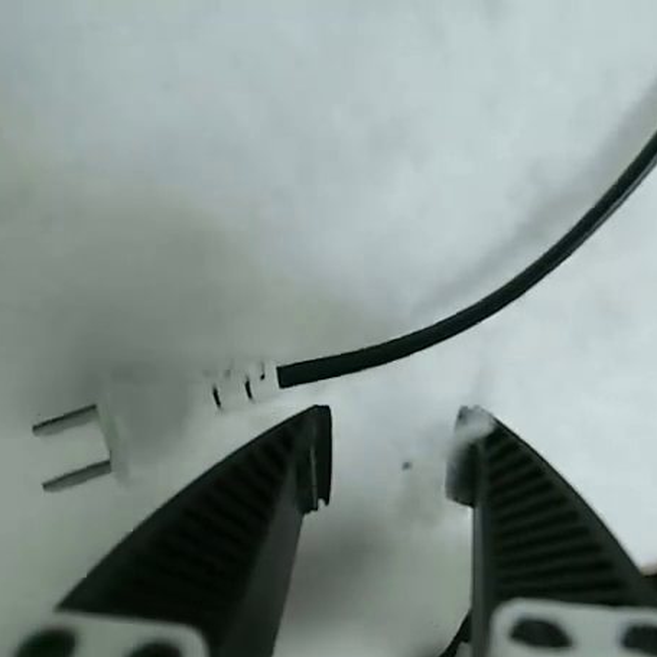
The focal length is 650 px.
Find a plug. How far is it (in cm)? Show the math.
Location: (143, 410)
Opposite edges: (122, 368), (172, 449)
Span in pixels = √((172 − 122)² + (449 − 368)²) = 95 px
Physical span ≈ 2.3 cm
Depth = focal length × physical span ÷ span in pixels = 650 × 2.3 ÷ 95 = 15.7 cm
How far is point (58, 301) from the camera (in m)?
0.138
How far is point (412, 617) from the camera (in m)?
0.184
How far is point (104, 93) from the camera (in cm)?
11.9
